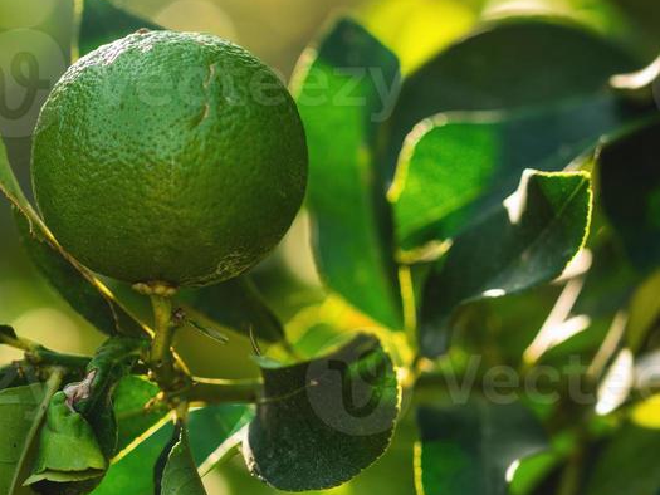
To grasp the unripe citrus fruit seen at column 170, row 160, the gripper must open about 4.8 centimetres.
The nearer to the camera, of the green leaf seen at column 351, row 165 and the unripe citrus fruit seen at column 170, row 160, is the unripe citrus fruit.
